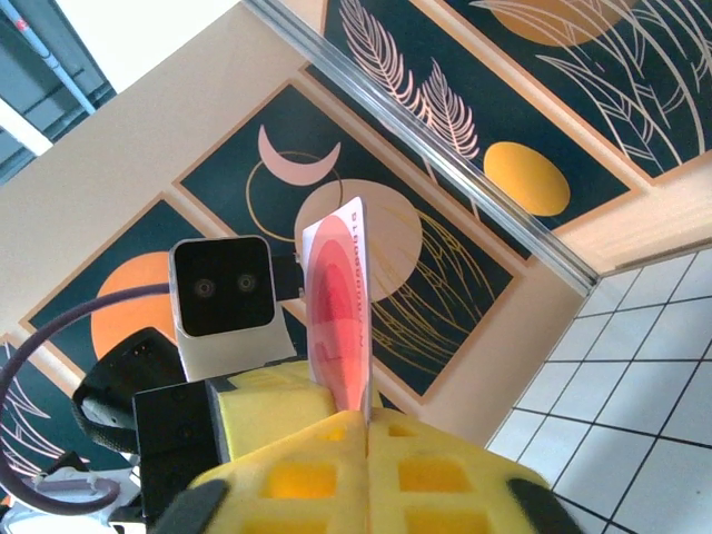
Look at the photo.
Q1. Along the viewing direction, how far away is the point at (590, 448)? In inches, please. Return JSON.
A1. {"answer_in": 20.2}

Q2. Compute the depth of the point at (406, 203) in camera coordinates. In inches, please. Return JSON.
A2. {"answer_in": 34.9}

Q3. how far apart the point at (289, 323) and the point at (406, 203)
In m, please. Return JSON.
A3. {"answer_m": 0.332}

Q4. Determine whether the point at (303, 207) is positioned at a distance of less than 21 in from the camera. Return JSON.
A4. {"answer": false}

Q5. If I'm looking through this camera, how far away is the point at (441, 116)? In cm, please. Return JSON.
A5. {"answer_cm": 83.7}

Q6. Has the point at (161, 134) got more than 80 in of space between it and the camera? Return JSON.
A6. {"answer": false}

